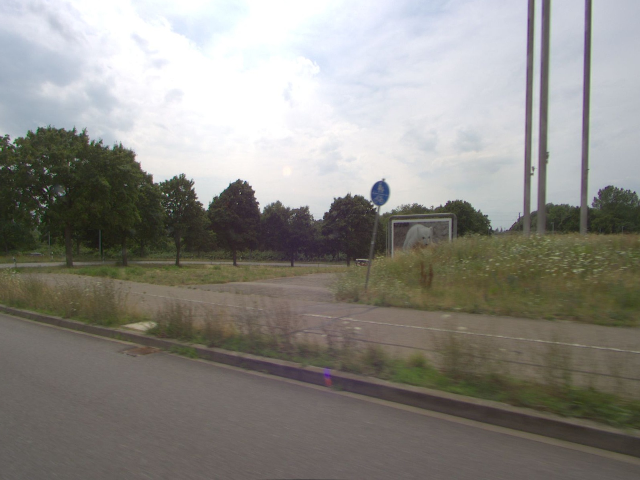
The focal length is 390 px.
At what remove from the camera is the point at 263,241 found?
66.5m

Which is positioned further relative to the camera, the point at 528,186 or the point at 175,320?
the point at 528,186

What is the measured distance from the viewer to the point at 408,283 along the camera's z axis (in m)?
11.9

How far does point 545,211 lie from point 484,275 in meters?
5.41

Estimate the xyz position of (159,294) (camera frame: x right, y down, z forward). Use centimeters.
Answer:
(-470, 153, 1127)

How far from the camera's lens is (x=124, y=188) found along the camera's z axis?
3701 cm

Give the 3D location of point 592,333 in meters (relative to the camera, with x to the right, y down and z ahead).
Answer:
(4.12, 1.36, 6.13)

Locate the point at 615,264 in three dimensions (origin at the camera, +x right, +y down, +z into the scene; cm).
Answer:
(741, 60, 1021)

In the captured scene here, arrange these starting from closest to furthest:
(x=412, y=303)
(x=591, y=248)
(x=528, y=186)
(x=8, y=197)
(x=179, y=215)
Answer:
1. (x=412, y=303)
2. (x=591, y=248)
3. (x=528, y=186)
4. (x=8, y=197)
5. (x=179, y=215)

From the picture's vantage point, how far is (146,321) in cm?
676

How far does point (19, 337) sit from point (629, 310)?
10.5 meters

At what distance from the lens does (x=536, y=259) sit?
11.7m

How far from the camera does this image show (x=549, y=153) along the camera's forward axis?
50.8 ft

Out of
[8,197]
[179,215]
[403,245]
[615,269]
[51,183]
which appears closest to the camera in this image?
[615,269]

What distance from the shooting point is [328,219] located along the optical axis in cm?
7063

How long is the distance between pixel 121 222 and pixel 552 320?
136 ft

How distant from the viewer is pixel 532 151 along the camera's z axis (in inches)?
736

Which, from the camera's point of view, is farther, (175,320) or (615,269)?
(615,269)

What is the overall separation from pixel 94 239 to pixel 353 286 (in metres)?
63.1

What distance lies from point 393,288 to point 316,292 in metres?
2.28

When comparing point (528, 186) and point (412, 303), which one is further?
point (528, 186)

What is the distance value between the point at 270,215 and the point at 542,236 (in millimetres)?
54168

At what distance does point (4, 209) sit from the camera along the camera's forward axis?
32222 millimetres
